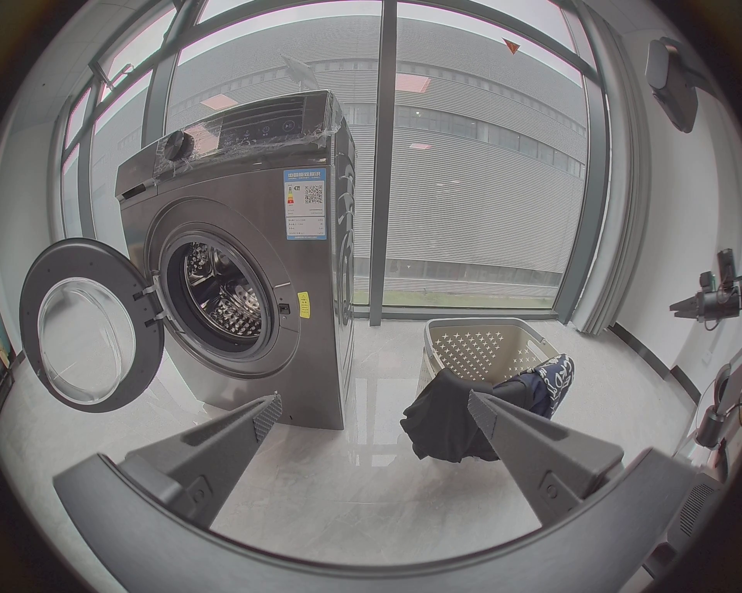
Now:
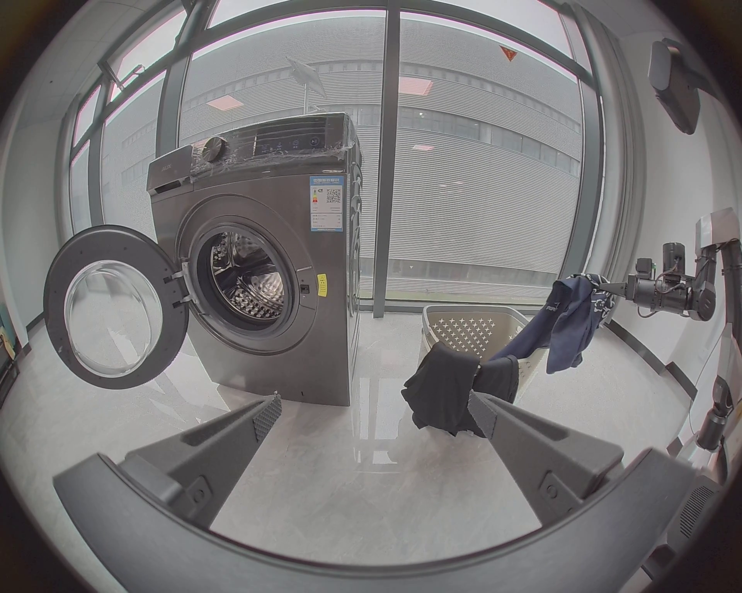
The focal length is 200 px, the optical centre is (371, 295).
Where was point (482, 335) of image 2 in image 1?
[489, 349]
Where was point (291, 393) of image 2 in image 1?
[279, 416]
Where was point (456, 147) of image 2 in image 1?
[458, 142]
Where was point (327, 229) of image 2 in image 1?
[306, 237]
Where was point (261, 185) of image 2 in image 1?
[227, 185]
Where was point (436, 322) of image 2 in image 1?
[439, 337]
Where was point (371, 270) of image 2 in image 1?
[367, 271]
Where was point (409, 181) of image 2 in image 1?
[405, 180]
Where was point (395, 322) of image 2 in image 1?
[392, 331]
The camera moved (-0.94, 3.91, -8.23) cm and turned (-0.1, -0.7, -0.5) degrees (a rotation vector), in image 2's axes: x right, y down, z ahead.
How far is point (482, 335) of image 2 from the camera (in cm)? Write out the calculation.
In image 1: (489, 349)
Lens distortion: too large to triangulate
Depth by eye ≈ 71.4 cm
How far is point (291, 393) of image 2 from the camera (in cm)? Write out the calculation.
In image 1: (279, 416)
Lens distortion: too large to triangulate
Depth by eye ≈ 64.0 cm
